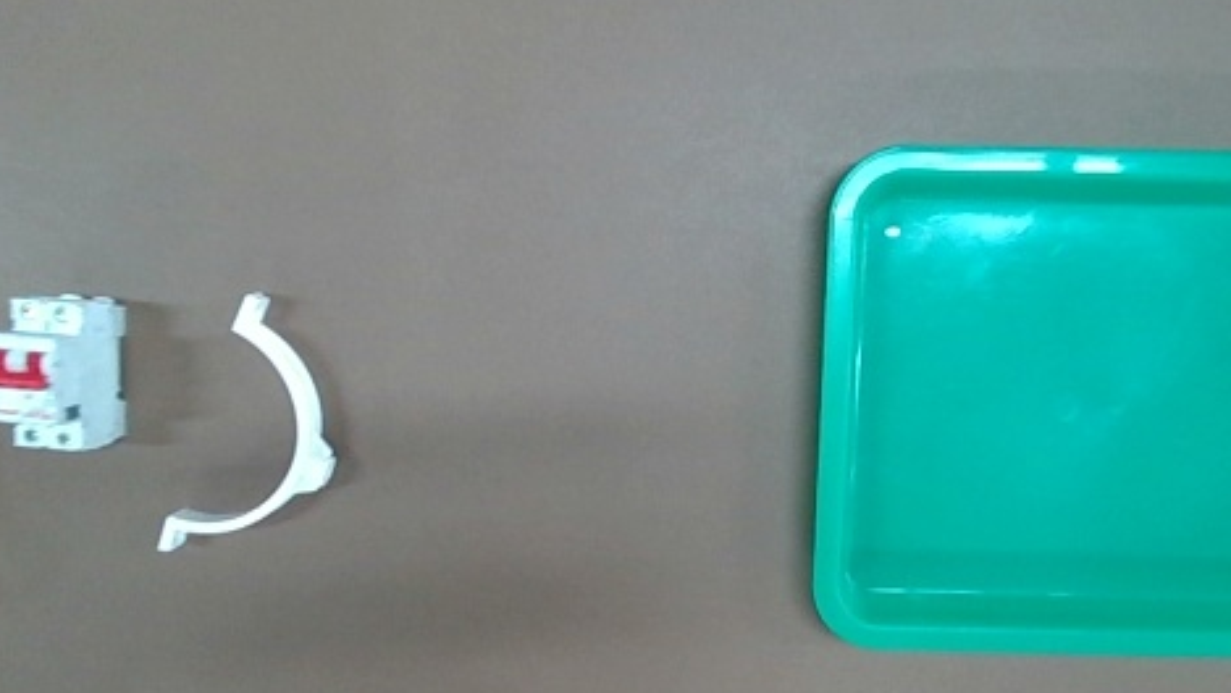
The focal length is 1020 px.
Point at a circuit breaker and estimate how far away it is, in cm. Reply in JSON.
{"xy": [53, 374], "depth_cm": 49.9}
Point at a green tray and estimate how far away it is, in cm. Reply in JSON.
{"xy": [830, 416], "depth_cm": 53.2}
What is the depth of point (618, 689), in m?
0.59
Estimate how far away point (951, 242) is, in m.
0.54
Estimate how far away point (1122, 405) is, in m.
0.55
